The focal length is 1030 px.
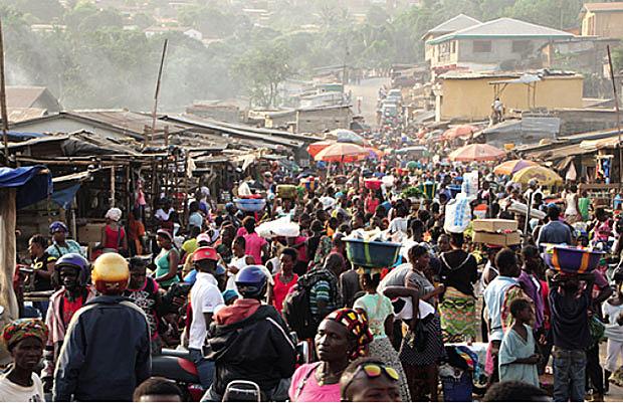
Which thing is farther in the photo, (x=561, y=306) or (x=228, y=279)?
(x=228, y=279)

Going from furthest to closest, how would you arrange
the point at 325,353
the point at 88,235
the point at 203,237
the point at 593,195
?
1. the point at 593,195
2. the point at 88,235
3. the point at 203,237
4. the point at 325,353

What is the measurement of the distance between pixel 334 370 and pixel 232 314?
1004 millimetres

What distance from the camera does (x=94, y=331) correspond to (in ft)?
18.2

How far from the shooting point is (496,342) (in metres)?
7.88

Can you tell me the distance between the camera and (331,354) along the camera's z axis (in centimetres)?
528

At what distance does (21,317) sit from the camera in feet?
31.2

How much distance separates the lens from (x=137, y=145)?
19.6 meters

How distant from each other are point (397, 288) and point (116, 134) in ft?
54.8

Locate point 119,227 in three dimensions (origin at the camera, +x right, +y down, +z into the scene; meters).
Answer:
(-2.37, 0.32, 12.73)

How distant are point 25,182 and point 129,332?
196 inches

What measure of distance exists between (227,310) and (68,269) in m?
1.26

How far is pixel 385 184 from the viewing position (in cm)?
2491

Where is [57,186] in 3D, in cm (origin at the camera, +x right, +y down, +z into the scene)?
(-334, -20, 1358)

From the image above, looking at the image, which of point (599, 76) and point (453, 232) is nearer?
point (453, 232)

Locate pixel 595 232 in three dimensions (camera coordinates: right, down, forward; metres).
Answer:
(4.04, 0.44, 14.67)

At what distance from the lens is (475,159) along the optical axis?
27344 mm

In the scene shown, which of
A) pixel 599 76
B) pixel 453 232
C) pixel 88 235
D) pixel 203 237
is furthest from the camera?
pixel 599 76

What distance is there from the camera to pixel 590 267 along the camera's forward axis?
25.1ft

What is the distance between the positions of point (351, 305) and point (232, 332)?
8.79 ft

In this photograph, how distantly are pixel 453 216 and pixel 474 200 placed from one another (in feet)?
19.7

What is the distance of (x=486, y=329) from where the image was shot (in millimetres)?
9875

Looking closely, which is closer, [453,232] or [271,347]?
[271,347]
